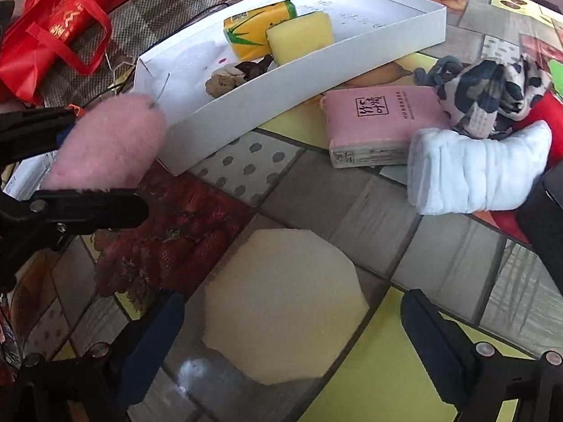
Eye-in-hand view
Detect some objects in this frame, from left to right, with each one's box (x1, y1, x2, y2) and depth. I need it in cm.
- yellow sponge: [266, 11, 334, 66]; 21.3 cm
- pink tissue pack: [321, 85, 450, 168]; 14.0 cm
- white folded cloth: [407, 121, 552, 215]; 10.9 cm
- black and white cloth: [415, 54, 551, 139]; 9.3 cm

